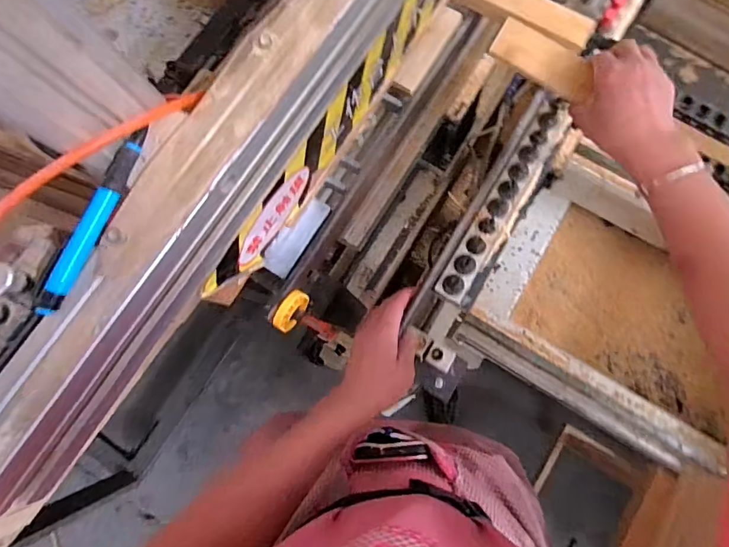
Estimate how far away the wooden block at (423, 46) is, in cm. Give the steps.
Edge pixels: (453, 9), (398, 92)
Actual size parallel to the image plane: about 12.8 cm
Apparent size = sqrt((453 - 398)^2 + (92 - 9)^2) = 100 px
Focal length: about 460 px
Distance from the camera = focal length * actual size / apparent size = 460 * 12.8 / 100 = 58.9 cm
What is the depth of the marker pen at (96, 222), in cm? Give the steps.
Edge pixels: (147, 127), (39, 316)
Actual size parallel to the image plane: about 13.2 cm
Apparent size = sqrt((147 - 39)^2 + (316 - 127)^2) = 218 px
Distance from the camera = focal length * actual size / apparent size = 460 * 13.2 / 218 = 27.9 cm
